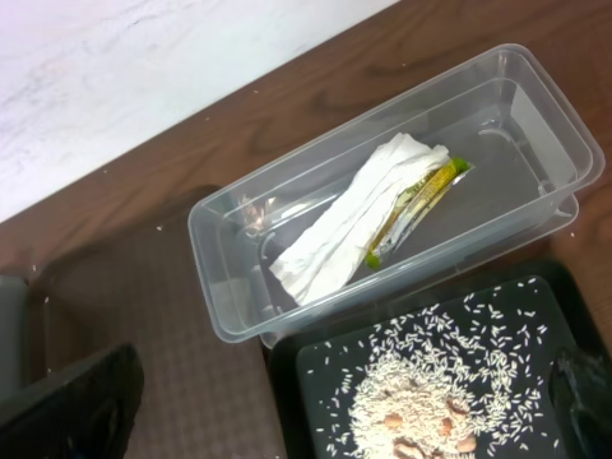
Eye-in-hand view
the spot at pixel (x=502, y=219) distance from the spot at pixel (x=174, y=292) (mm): 363
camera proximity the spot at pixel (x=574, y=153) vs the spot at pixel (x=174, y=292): spot at pixel (x=574, y=153)
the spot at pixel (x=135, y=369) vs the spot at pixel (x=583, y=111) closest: spot at pixel (x=135, y=369)
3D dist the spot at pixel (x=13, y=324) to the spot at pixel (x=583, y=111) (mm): 689
